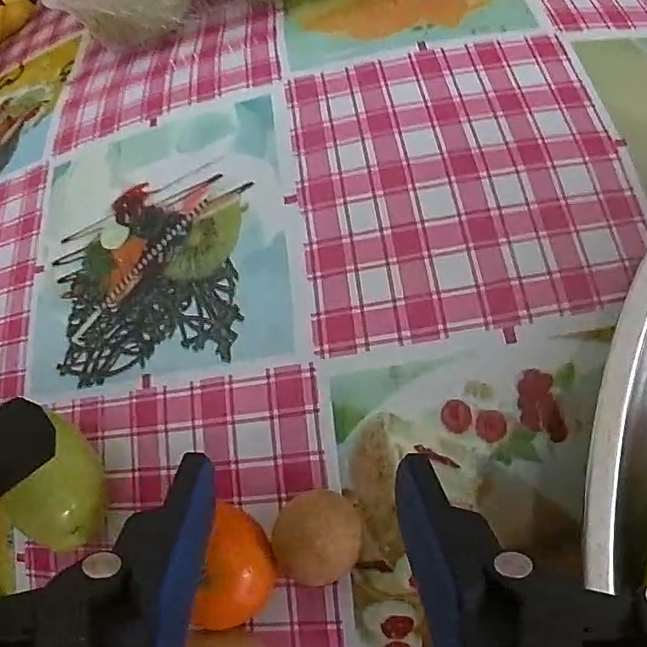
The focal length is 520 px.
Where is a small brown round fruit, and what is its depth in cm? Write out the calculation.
Pixel: (316, 536)
Endpoints: (269, 538), (362, 538)
Size in pixels = 362 - 269 = 93 px
Actual size ≈ 2.5 cm
Distance = focal length * actual size / size in pixels = 520 * 2.5 / 93 = 14.0 cm
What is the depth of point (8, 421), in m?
0.12
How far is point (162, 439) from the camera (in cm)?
17.3
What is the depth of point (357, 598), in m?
0.14
